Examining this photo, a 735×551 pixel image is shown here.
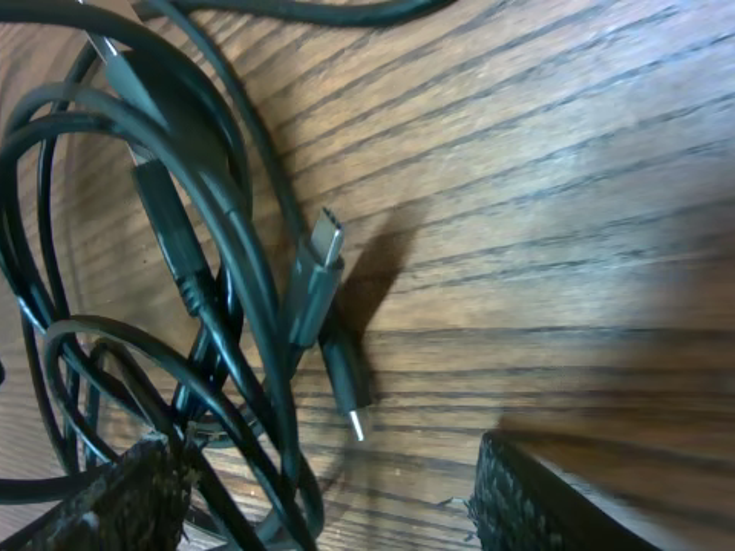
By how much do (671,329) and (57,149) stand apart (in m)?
0.21

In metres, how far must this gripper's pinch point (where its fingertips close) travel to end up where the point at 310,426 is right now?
0.04

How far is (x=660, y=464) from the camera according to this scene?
0.09 meters

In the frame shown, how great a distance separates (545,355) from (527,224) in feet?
0.09

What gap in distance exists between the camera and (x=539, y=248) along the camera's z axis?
98mm

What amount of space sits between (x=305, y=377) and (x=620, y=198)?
0.09 m

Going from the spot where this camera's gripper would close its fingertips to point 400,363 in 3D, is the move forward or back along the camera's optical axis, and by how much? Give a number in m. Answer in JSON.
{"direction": "forward", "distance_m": 0.023}

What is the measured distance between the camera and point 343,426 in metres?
0.13

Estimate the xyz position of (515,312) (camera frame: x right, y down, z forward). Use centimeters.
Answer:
(3.0, 0.8, 10.2)

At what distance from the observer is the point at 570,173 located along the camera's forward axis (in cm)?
9.4

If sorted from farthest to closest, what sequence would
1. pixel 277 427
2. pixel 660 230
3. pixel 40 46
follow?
pixel 40 46 > pixel 277 427 > pixel 660 230

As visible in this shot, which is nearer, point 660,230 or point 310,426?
point 660,230

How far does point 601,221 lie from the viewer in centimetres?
9.2

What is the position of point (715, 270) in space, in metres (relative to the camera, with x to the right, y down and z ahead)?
(0.057, -0.001, 0.084)

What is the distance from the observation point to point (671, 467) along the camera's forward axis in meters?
0.09

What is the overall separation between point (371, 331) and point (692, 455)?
0.07m

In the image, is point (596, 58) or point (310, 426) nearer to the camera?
point (596, 58)

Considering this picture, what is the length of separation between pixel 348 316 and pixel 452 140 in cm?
4.8

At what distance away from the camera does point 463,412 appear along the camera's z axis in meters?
0.11

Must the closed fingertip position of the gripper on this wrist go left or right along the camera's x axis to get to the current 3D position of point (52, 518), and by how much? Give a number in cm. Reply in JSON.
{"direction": "left", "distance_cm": 3.3}

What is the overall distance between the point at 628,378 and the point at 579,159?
41 millimetres

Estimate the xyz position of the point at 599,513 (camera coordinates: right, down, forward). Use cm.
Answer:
(3.0, 3.1, 6.6)

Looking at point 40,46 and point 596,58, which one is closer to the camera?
point 596,58

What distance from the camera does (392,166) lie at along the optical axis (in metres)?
0.11

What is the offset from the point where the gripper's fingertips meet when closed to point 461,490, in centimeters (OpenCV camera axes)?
(2.7, 1.4, 1.8)

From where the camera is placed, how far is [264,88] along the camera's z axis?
0.426ft

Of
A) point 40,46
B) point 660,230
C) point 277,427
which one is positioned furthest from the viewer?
point 40,46
